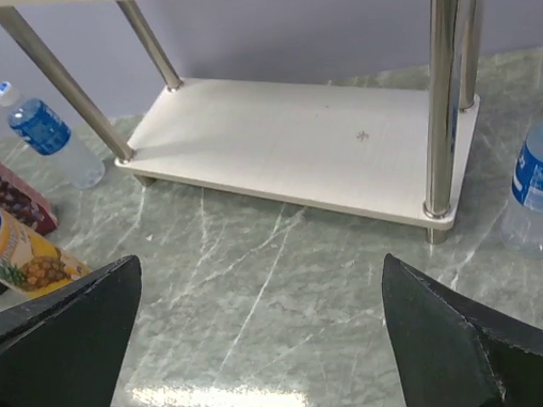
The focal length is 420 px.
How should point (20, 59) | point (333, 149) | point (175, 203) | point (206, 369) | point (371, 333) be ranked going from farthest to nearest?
1. point (20, 59)
2. point (175, 203)
3. point (333, 149)
4. point (206, 369)
5. point (371, 333)

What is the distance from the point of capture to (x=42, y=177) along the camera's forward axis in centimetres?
80.0

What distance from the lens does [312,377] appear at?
0.461 meters

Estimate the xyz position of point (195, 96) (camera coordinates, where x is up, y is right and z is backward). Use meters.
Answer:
(0.175, -0.125, -0.694)

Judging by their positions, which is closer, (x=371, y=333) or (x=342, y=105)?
(x=371, y=333)

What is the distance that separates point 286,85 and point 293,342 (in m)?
0.376

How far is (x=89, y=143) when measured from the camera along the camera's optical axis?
818mm

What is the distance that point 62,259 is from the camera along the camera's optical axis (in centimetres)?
55.7

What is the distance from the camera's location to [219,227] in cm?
61.4

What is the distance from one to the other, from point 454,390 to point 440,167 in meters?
0.333

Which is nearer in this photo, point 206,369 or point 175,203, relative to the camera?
point 206,369

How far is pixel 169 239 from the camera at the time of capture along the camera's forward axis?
627 millimetres

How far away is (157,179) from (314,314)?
362 millimetres

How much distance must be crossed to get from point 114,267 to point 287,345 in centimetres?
39.5

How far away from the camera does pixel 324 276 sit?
524 mm

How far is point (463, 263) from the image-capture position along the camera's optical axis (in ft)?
1.587

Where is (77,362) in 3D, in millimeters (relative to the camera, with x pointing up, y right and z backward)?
(-39, -48, -102)

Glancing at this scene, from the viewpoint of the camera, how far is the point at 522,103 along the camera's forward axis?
1.920 ft

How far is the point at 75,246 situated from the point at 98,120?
21.8 centimetres

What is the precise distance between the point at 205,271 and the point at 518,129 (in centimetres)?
46.7

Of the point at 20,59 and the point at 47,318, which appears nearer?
the point at 47,318

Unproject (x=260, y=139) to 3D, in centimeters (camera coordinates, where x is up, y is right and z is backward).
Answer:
(9.0, -1.5, -59.8)

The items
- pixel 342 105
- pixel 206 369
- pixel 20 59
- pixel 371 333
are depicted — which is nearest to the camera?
pixel 371 333
